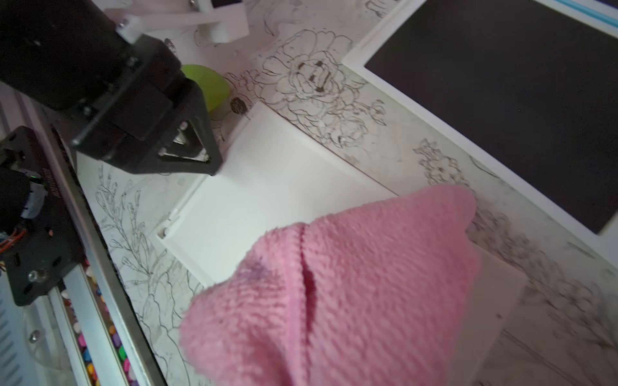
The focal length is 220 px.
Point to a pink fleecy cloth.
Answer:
[334, 283]

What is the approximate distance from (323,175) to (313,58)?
0.393 feet

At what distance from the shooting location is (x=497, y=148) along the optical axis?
0.554 feet

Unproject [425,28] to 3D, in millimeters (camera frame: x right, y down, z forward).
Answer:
(116, -144, 207)

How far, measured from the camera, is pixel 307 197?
0.620ft

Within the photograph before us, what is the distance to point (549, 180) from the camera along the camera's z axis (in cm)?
15.7

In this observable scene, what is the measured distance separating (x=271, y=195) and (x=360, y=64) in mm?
145

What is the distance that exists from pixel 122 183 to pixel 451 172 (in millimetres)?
315

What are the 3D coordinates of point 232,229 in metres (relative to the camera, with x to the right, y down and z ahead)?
(-0.064, 0.033, 0.195)

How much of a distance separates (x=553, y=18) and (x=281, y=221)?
285mm

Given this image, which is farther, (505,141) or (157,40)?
(505,141)

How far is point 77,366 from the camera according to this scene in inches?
7.40

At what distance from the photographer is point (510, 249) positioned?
15.2 centimetres

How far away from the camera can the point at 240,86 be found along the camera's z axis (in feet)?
0.76

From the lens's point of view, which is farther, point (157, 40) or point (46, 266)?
point (46, 266)

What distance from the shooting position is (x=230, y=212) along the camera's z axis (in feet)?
0.65

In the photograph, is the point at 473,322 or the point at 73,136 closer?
the point at 73,136

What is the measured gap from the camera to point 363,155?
189 millimetres
